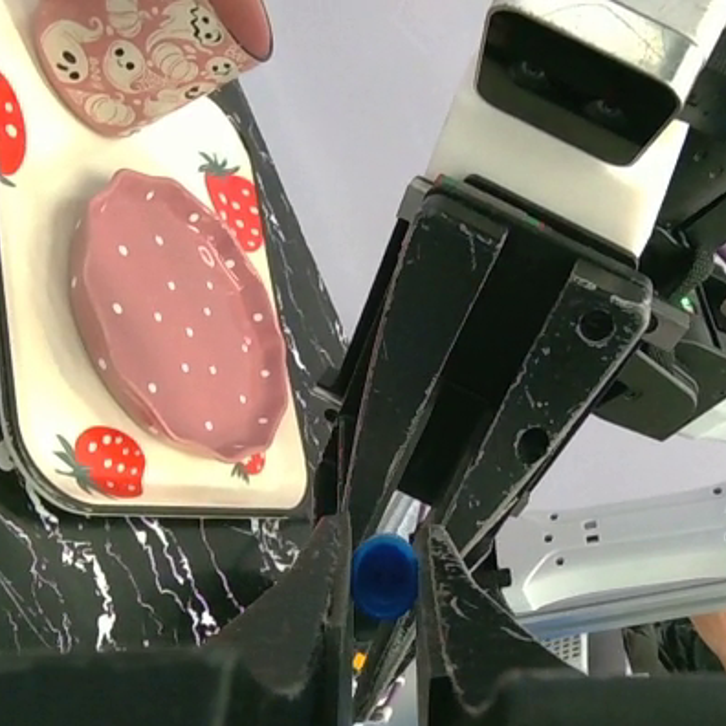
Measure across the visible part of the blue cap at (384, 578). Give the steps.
True size ≈ 1.5 cm
Endpoints: (384, 534), (384, 620)
Apparent size = 620 - 534 = 86 px
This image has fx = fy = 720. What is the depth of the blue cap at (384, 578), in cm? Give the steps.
Depth = focal length * true size / apparent size = 720 * 1.5 / 86 = 12.6 cm
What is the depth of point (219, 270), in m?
0.523
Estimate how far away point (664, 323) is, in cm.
18.3
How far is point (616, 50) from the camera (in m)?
0.134
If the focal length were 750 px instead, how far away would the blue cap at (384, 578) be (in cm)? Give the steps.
Depth = focal length * true size / apparent size = 750 * 1.5 / 86 = 13.1 cm
